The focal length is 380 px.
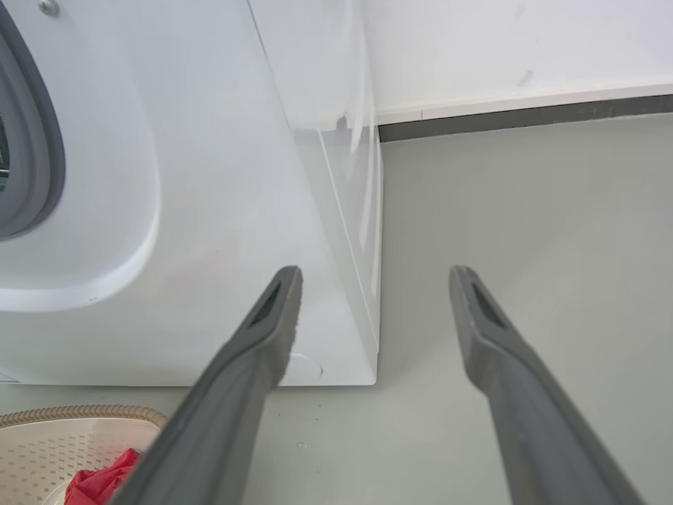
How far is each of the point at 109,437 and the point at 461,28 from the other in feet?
2.72

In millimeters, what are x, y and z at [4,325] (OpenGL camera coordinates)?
(-358, -78, -418)

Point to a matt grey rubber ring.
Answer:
(51, 139)

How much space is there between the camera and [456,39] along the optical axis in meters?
0.69

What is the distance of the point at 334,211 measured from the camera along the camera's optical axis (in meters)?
0.29

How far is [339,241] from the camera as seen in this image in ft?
0.97

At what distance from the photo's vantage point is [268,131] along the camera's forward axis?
204mm

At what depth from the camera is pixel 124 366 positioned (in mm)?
481

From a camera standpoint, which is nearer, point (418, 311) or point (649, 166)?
point (418, 311)

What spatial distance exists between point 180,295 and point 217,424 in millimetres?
293

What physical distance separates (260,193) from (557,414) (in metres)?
0.21

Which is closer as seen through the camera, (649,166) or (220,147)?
(220,147)

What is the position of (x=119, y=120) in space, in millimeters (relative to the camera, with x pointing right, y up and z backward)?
(-128, 78, -230)

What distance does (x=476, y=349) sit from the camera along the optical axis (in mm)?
84

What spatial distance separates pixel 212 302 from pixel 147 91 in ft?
0.64

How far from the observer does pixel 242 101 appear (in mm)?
193

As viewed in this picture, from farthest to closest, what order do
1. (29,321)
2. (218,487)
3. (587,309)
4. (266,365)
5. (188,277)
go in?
1. (587,309)
2. (29,321)
3. (188,277)
4. (266,365)
5. (218,487)

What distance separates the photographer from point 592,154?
69.4 centimetres
